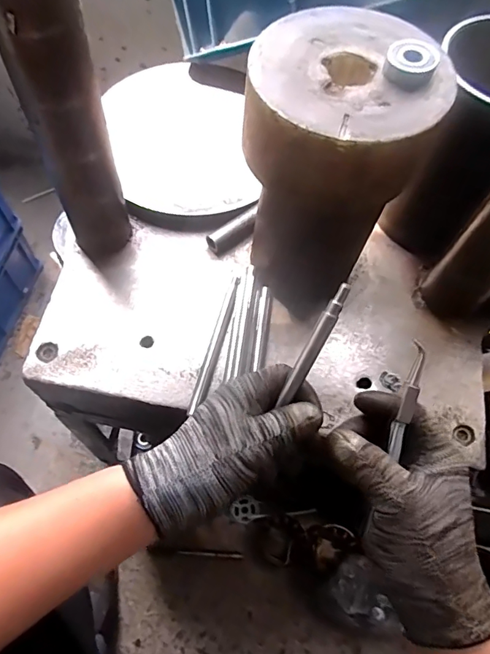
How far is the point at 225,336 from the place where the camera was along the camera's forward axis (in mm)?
469

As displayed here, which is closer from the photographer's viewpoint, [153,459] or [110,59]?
[153,459]

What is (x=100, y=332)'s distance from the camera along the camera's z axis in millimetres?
467

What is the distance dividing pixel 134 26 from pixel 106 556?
939mm

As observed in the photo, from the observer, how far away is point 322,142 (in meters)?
0.309

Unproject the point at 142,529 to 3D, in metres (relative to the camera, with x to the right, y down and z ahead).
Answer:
(-0.070, 0.138, 0.297)

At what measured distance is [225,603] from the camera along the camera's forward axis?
72.7cm

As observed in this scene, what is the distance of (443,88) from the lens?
336 millimetres

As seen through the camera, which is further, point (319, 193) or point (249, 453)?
point (319, 193)

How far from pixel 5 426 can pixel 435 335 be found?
76.6 centimetres

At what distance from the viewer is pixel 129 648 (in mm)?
687

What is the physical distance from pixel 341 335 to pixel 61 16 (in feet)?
1.169

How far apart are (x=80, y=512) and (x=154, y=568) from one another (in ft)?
1.794

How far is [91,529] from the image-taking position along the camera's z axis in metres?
0.285

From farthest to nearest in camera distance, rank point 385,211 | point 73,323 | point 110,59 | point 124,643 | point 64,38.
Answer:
1. point 110,59
2. point 124,643
3. point 385,211
4. point 73,323
5. point 64,38

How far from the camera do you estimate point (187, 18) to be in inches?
22.83

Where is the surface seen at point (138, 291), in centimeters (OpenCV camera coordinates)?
(-12.0, -3.9, 49.8)

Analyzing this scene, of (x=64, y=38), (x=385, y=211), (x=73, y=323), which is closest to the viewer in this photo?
(x=64, y=38)

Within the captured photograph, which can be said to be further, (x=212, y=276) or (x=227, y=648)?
(x=227, y=648)

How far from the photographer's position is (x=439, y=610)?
271 millimetres

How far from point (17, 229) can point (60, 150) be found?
545 mm

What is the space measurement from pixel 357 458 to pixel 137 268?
1.067 ft

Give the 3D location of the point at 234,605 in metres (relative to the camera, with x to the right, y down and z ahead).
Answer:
(-0.018, 0.463, 0.728)
